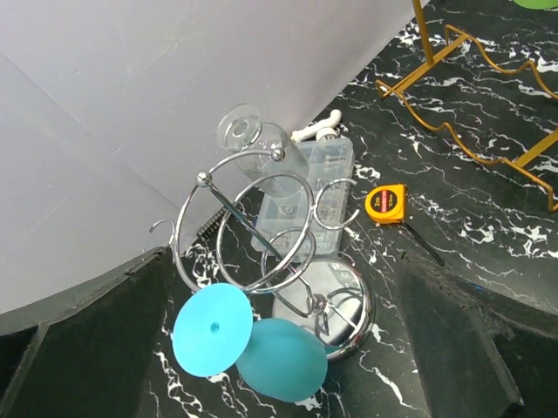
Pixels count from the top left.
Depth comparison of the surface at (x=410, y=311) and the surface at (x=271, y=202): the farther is the surface at (x=271, y=202).
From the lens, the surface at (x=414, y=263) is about 13 centimeters away.
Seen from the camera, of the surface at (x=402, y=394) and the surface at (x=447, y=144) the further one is the surface at (x=447, y=144).
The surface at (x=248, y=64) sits 61 centimeters from the camera.
